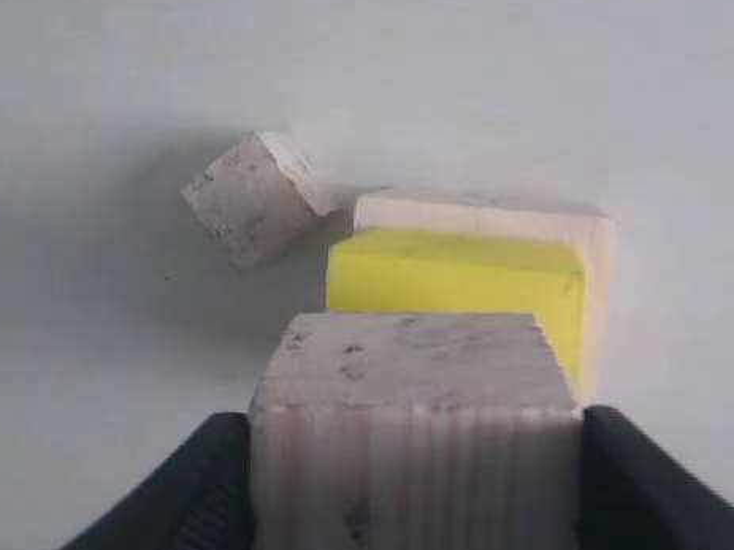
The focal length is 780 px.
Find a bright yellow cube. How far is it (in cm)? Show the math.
Location: (382, 270)
Endpoints: (338, 244), (580, 314)
Apparent size = sqrt((580 - 338)**2 + (314 - 244)**2) = 252 px
Physical size ~ 6.0 cm
Distance from the camera = focal length * physical size / apparent size = 780 * 6.0 / 252 = 18.6 cm
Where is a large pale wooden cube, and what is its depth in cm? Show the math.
Location: (414, 436)
Endpoints: (252, 487), (576, 487)
Apparent size = 576 - 252 = 324 px
Physical size ~ 4.3 cm
Distance from the camera = focal length * physical size / apparent size = 780 * 4.3 / 324 = 10.4 cm
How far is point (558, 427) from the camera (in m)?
0.103
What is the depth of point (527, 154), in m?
0.311
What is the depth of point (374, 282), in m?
0.184
